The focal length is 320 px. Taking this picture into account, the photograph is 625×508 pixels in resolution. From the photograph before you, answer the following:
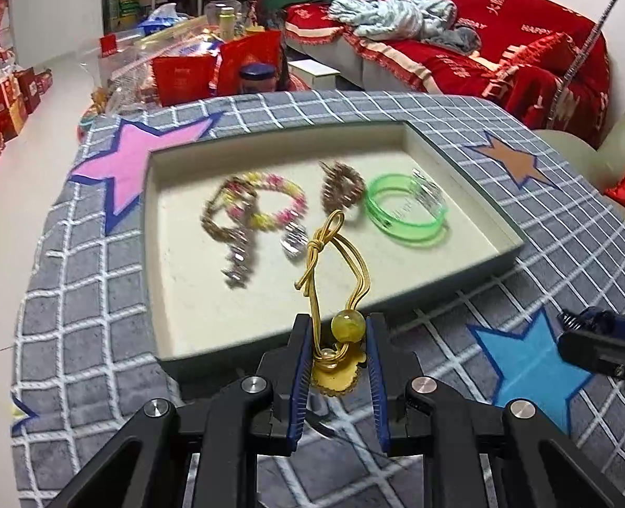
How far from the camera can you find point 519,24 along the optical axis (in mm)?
1089

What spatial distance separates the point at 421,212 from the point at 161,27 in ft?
3.41

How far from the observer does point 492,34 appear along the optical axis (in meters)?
1.23

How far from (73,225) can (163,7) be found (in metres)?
0.98

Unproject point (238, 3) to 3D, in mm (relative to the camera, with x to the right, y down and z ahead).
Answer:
(-326, -993, 982)

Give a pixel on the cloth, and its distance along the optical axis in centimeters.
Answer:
[599, 249], 28.7 centimeters

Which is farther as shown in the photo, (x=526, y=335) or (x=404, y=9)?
(x=404, y=9)

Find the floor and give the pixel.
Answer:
[22, 183]

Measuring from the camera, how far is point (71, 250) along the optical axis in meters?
0.23

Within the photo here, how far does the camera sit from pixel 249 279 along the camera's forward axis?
225 millimetres

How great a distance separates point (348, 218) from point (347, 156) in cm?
10.1

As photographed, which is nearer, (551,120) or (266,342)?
(266,342)

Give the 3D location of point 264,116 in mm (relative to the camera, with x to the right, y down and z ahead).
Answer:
(-68, -183, 402)

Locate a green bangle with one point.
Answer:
[405, 209]

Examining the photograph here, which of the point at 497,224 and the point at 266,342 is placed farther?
the point at 497,224

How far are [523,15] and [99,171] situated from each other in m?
1.89

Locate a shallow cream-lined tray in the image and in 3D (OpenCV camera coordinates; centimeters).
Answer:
(165,280), at (-10.8, 2.0, 21.9)

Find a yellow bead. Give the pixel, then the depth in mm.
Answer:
[348, 326], 120 mm

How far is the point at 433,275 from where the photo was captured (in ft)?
0.79

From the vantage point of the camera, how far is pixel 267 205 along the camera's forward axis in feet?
0.91

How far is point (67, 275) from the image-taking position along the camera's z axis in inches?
8.31

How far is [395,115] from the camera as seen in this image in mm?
446
